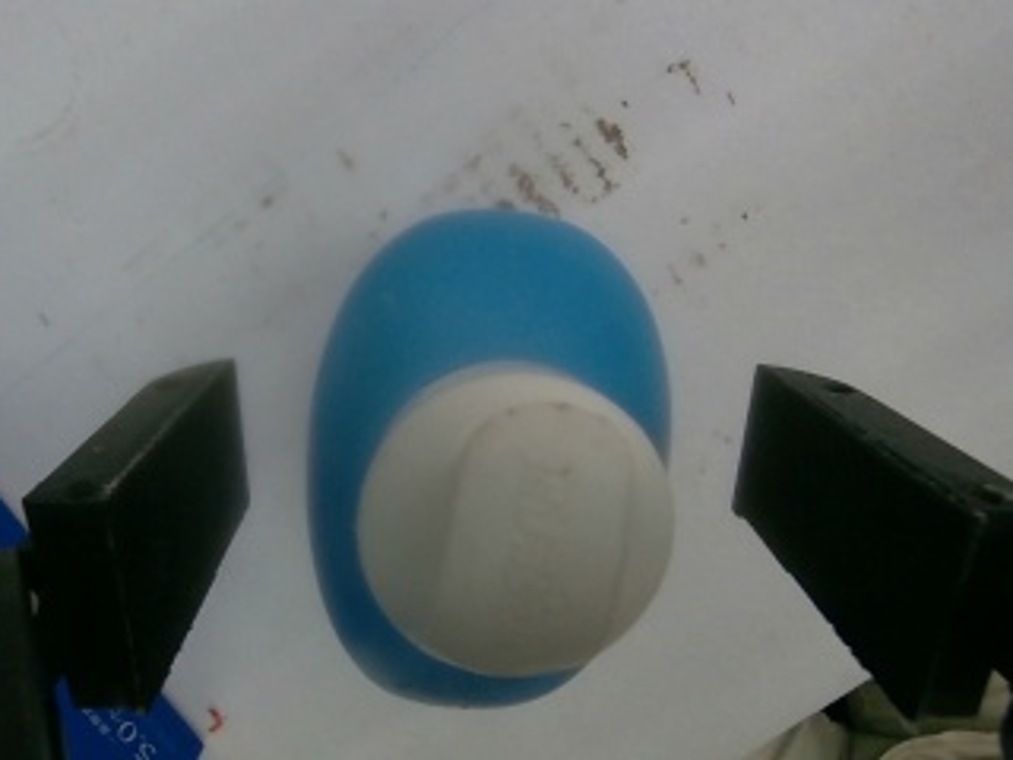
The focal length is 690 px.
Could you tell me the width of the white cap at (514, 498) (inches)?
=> 1.2 inches
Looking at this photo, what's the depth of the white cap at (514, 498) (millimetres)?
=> 61 millimetres
